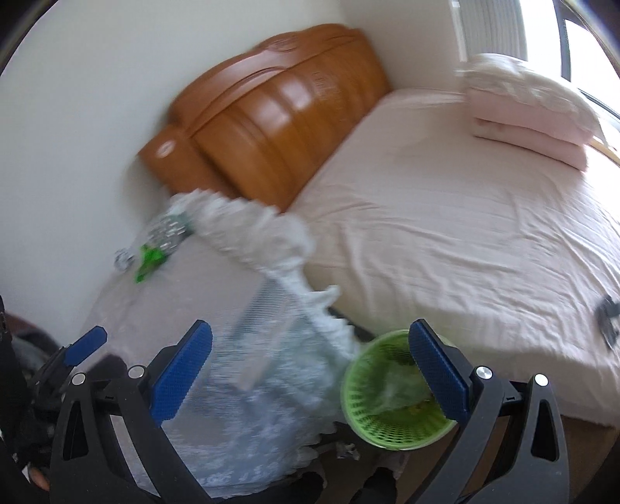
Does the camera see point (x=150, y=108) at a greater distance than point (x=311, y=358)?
yes
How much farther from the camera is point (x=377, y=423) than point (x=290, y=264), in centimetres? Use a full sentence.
The distance from the camera to point (x=377, y=423) exceeds that to point (x=290, y=264) by 14.0cm.
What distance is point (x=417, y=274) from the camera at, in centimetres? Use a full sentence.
The distance from the camera to point (x=417, y=274) is 56.9cm.
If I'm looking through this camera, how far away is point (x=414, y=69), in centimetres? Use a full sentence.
Judging by eye, point (x=414, y=69) is 109.1cm from the camera.
